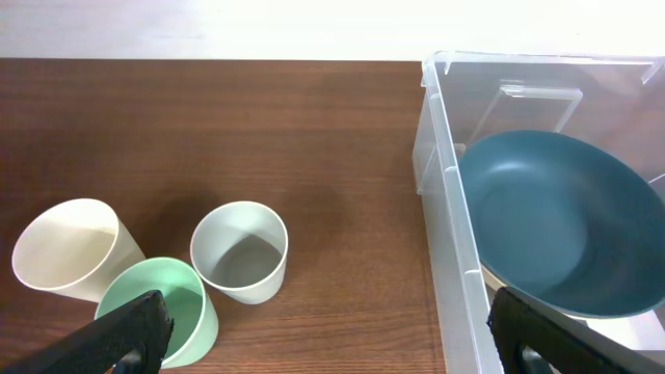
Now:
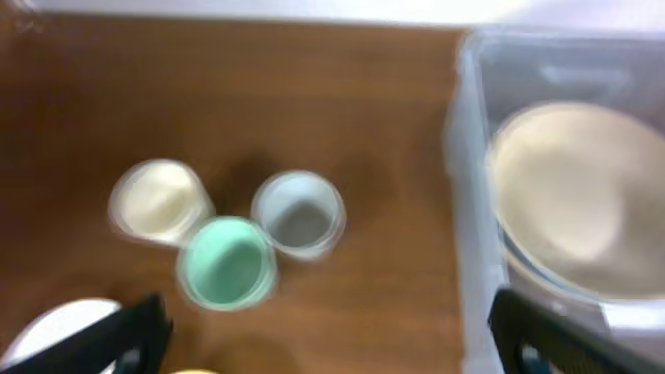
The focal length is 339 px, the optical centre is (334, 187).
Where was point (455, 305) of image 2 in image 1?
[428, 338]
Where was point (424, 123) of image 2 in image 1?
[377, 149]
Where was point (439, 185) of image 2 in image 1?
[398, 209]
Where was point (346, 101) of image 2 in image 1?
[296, 132]
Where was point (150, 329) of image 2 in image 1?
on the gripper
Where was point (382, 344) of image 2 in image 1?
out of view
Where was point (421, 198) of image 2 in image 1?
[381, 225]
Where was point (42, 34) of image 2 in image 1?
out of view
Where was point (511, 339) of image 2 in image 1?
on the gripper
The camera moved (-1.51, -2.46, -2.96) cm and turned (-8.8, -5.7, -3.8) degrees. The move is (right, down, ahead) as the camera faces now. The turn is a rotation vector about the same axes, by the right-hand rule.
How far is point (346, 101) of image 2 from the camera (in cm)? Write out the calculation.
In image 1: (296, 132)
Lens distortion: small
Corrected for the turn = (296, 132) rotated by (8.8, 5.7, 3.8) degrees = (335, 76)
Parallax in y = 76 - 101 = -25 px
Pixels from centre = 76 - 187 = -111 px
Depth = (focal length · move down - pixels from centre · move ahead) / parallax = (339 · (-2.46) - (-111) · (-2.96)) / (-25) = (-833.94 - 328.56) / (-25) = -1162.5 / (-25) = 46.5 cm
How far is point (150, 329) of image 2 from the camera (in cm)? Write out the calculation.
In image 1: it moves with the camera, so can't triangulate
Depth by eye ≈ 8.5 cm
